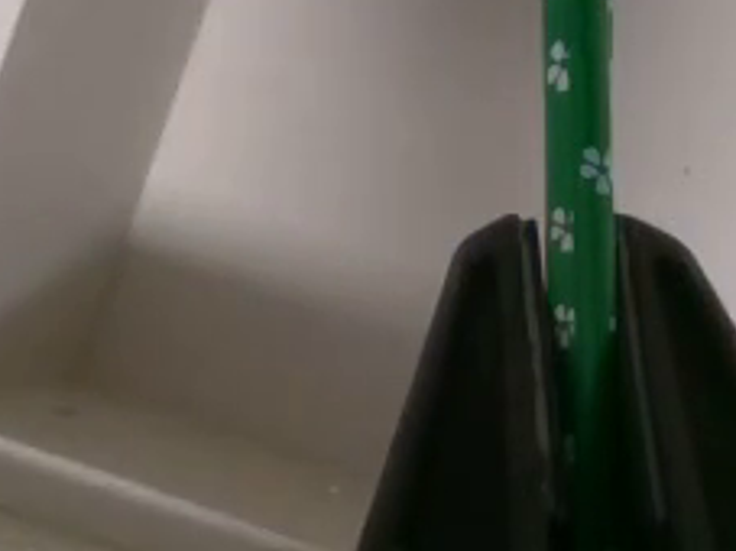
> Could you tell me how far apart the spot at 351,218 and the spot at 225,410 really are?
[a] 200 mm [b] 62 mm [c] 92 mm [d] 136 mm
[c] 92 mm
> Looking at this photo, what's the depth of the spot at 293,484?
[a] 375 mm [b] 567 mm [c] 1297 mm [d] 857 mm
[a] 375 mm
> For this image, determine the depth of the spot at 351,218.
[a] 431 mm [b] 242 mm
[a] 431 mm
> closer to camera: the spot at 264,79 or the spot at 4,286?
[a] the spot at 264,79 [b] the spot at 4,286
[b] the spot at 4,286
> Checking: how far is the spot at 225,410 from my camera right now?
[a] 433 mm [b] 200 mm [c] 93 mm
[a] 433 mm
